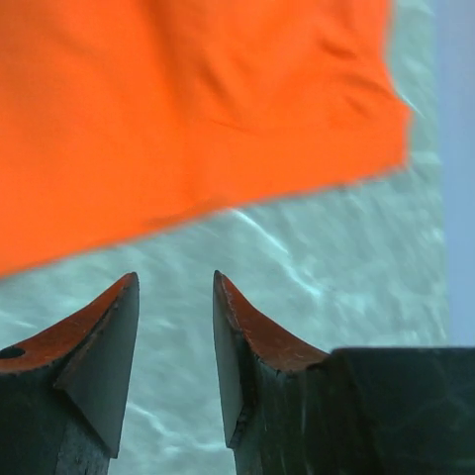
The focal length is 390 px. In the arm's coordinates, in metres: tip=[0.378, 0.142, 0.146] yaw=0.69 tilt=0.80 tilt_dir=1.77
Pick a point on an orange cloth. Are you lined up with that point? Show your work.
Orange cloth: pixel (53, 129)
Going straight down, the gripper lands at: (99, 228)
Error right in the picture: about -0.026 m
Error up in the picture: about 0.066 m
Picture right, in the arm's axes = (cos(yaw), sin(yaw)) = (cos(0.69), sin(0.69)) = (0.771, 0.637)
Picture up, in the arm's axes = (-sin(yaw), cos(yaw)) = (-0.637, 0.771)
Move = error right * picture right + error up * picture up = -0.026 * (0.771, 0.637) + 0.066 * (-0.637, 0.771) = (-0.062, 0.034) m
New position = tip + move = (0.378, 0.142) + (-0.062, 0.034) = (0.316, 0.176) m
Distance to move = sqrt((-0.062)^2 + 0.034^2) = 0.071 m
Lined up (within 0.02 m)? 0.071 >= 0.02, so no
